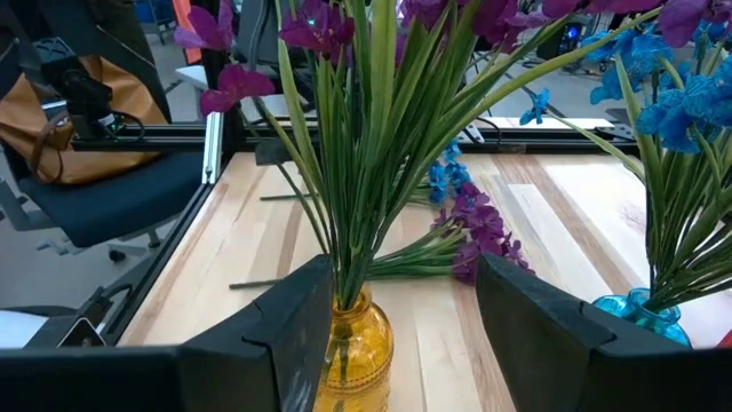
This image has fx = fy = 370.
How far left or right should I steer the arm to line up with the yellow vase @ (357, 367)? Report lengths in metres. Digits only. Positive means right.
-0.019
In 3D, how far are the fingertips from the blue vase @ (661, 322)? Report lengths in metres. Digits only.
0.229
wrist cam says up or down from the gripper's centerline for the yellow vase @ (357, 367)?
down
how far in front of the tool tip is the yellow vase @ (357, 367), along the approach
Report lengths in metres. Digits only.
0.081
